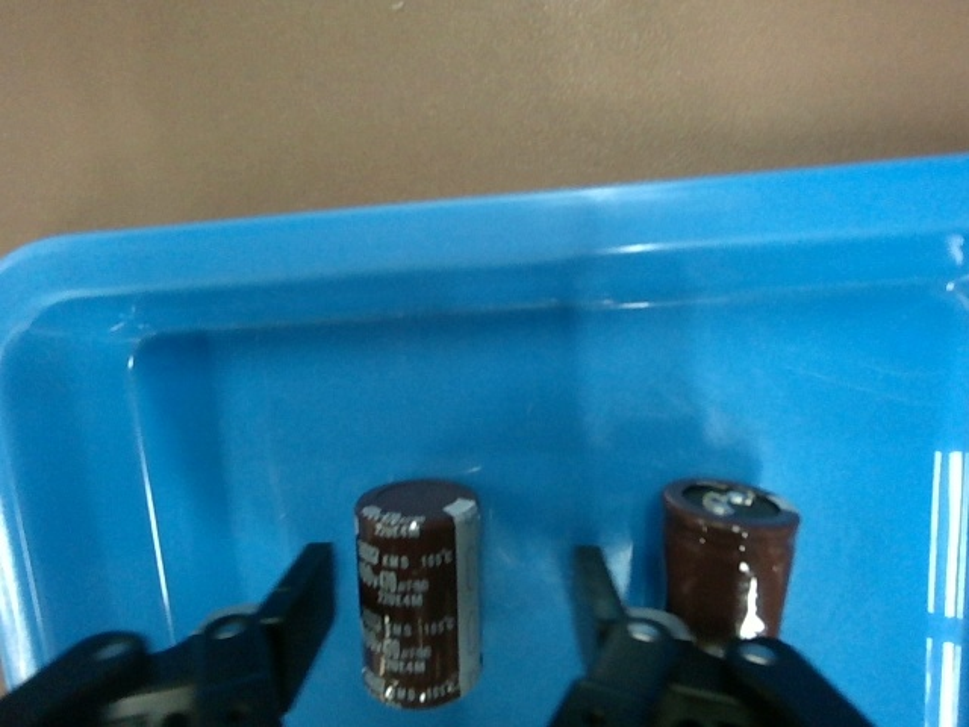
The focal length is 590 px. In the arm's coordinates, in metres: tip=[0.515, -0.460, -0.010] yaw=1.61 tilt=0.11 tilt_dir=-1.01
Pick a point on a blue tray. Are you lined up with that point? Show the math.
Blue tray: at (563, 352)
Spot straight below the gripper: (452, 592)
Gap right in the image ≈ 0.031 m
Gap up in the image ≈ 0.068 m
Image right, in the arm's axes = (cos(yaw), sin(yaw)) = (cos(1.61), sin(1.61)) = (-0.039, 0.999)
Image up, in the arm's axes = (-sin(yaw), cos(yaw)) = (-0.999, -0.039)
Move = gap right × image right + gap up × image up = 0.031 × (-0.039, 0.999) + 0.068 × (-0.999, -0.039) = (-0.069, 0.028) m
New position = tip + move = (0.515, -0.460) + (-0.069, 0.028) = (0.446, -0.432) m
Distance to move = √((-0.069)² + 0.028²) = 0.074 m
Lined up (within 0.02 m)? 0.074 ≥ 0.02, so no
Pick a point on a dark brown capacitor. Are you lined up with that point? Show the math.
Dark brown capacitor: at (732, 530)
Spot straight below the gripper: (452, 592)
Gap right in the image ≈ 0.066 m
Gap up in the image ≈ 0.031 m
Image right, in the arm's axes = (cos(yaw), sin(yaw)) = (cos(1.61), sin(1.61)) = (-0.039, 0.999)
Image up, in the arm's axes = (-sin(yaw), cos(yaw)) = (-0.999, -0.039)
Move = gap right × image right + gap up × image up = 0.066 × (-0.039, 0.999) + 0.031 × (-0.999, -0.039) = (-0.034, 0.065) m
New position = tip + move = (0.515, -0.460) + (-0.034, 0.065) = (0.481, -0.395) m
Distance to move = √((-0.034)² + 0.065²) = 0.073 m
Lined up (within 0.02 m)? 0.073 ≥ 0.02, so no
